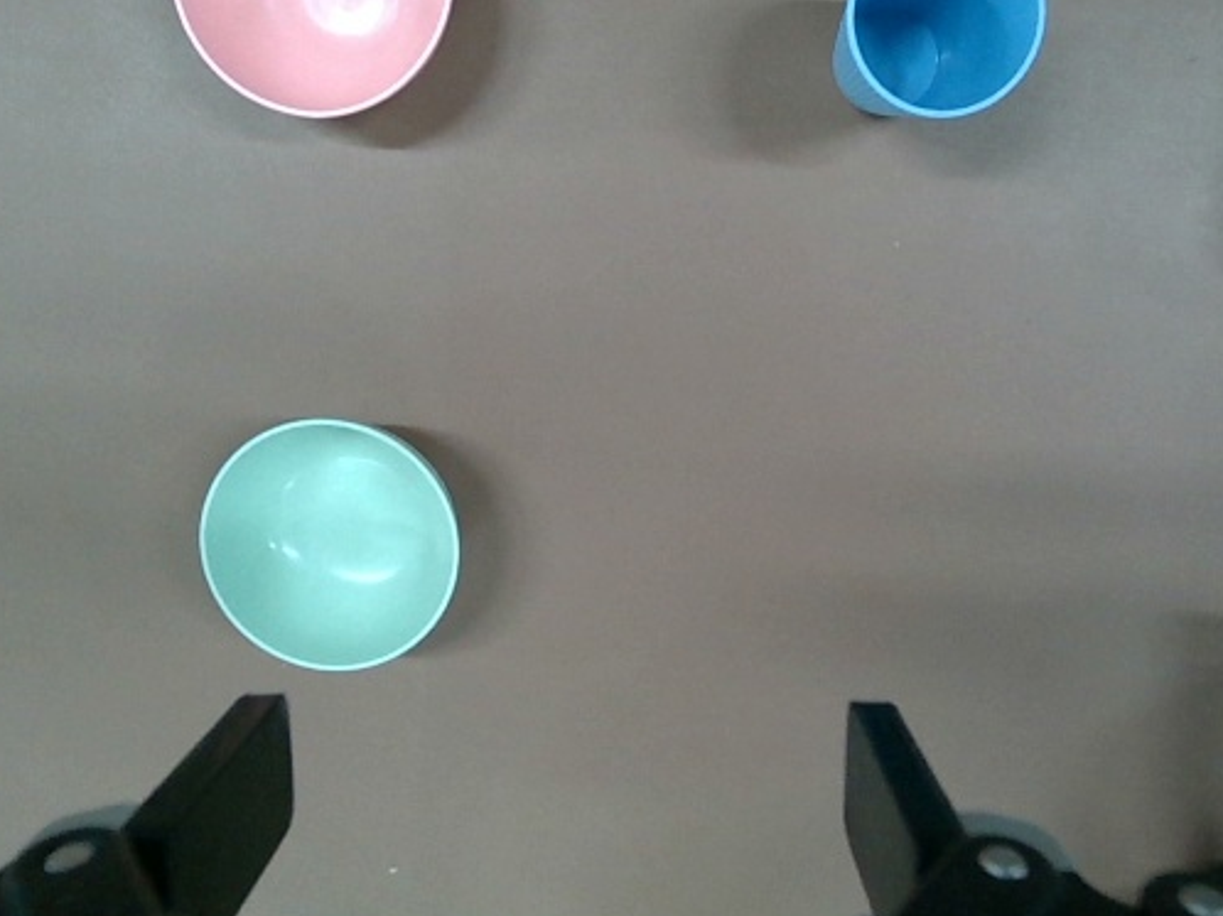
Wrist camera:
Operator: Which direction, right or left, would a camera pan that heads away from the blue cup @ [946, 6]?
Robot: Left
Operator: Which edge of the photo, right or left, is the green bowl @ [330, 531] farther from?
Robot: Right
